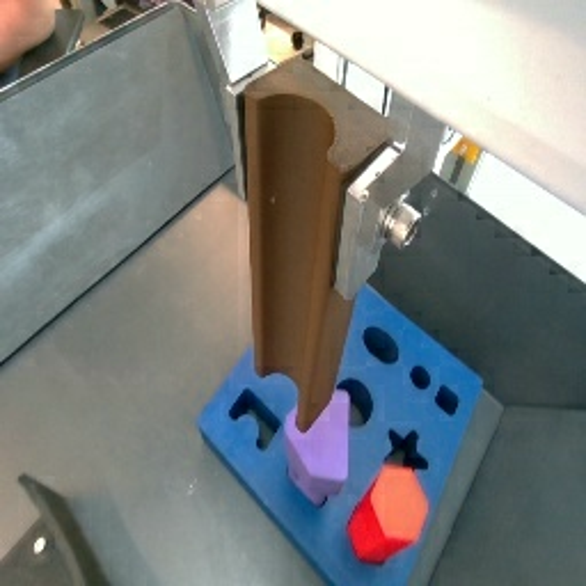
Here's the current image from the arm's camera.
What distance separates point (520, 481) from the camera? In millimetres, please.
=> Approx. 367 millimetres.
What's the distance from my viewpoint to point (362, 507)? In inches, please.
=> Approx. 11.1 inches.
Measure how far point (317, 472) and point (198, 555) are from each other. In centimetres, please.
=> Approx. 18.9 centimetres.
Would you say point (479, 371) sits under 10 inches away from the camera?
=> No.
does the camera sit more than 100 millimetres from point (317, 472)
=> Yes.
